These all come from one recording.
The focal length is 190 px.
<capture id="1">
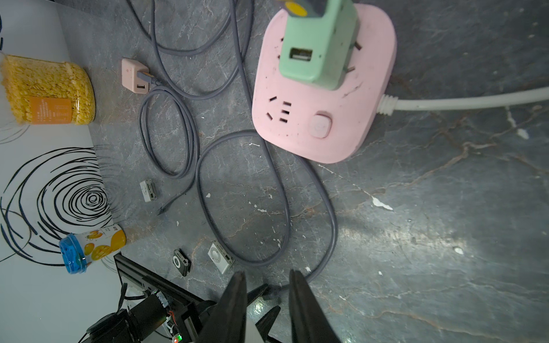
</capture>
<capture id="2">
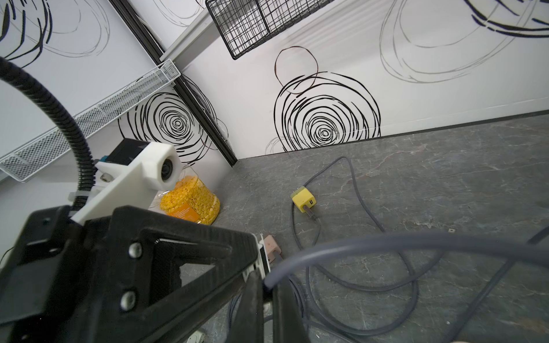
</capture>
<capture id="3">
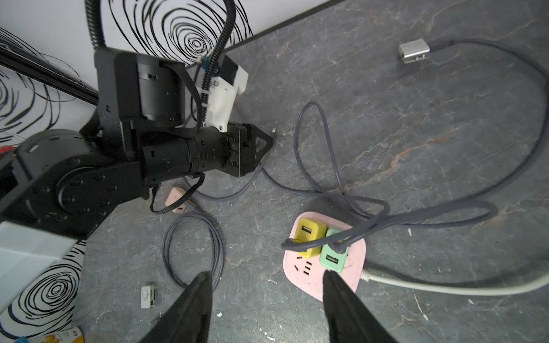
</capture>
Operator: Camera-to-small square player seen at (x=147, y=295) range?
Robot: Close to 389 mm.
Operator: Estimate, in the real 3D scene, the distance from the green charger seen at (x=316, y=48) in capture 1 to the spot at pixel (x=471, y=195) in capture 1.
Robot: The distance is about 135 mm.
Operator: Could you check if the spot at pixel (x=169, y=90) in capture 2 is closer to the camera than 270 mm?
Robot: No.
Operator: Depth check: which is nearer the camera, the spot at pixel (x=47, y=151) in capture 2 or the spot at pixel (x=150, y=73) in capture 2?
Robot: The spot at pixel (x=47, y=151) in capture 2, I think.
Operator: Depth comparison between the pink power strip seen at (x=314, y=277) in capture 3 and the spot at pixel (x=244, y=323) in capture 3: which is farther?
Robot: The spot at pixel (x=244, y=323) in capture 3 is farther.
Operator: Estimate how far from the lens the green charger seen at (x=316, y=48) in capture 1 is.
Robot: 94 mm from the camera.
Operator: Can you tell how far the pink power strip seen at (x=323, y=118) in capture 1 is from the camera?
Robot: 140 mm from the camera.
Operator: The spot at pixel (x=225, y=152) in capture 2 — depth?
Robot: It's 835 mm away.
